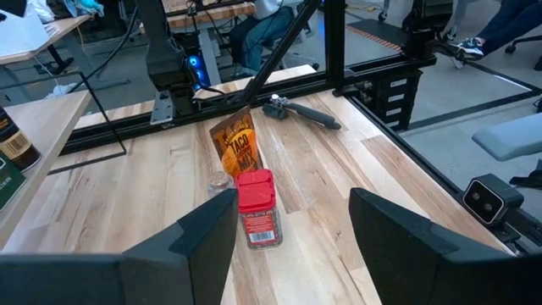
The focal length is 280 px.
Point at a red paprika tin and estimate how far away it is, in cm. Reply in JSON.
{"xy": [255, 185], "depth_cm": 33.5}
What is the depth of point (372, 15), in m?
3.912
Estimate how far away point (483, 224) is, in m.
0.339
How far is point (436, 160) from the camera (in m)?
1.541
